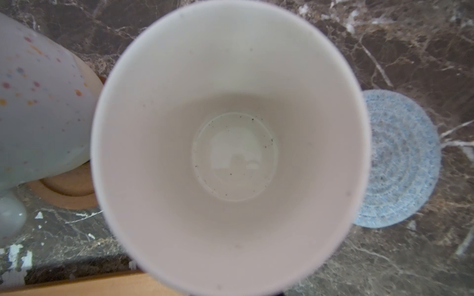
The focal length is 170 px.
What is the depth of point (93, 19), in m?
0.150
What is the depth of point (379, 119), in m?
0.139
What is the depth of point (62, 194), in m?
0.140
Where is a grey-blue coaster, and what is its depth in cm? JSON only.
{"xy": [400, 158], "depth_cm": 13.9}
